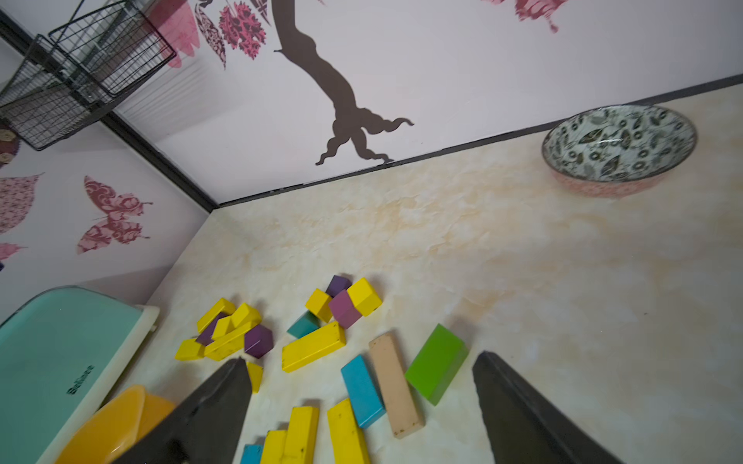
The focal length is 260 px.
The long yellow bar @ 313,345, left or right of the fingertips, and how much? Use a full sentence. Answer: To line the gripper up with the long yellow bar @ 313,345, it needs to move 6.6 cm to the left.
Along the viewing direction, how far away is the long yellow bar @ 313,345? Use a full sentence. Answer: The long yellow bar @ 313,345 appears at a camera distance of 34.3 cm.
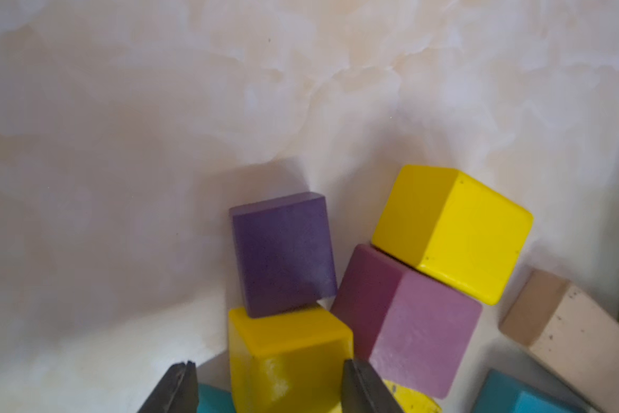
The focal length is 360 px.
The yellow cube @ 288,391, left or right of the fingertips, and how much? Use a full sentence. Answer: To line the gripper up with the yellow cube @ 288,391, it needs to move 0.6 cm to the right.
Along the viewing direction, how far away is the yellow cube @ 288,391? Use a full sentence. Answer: The yellow cube @ 288,391 appears at a camera distance of 9.3 cm.
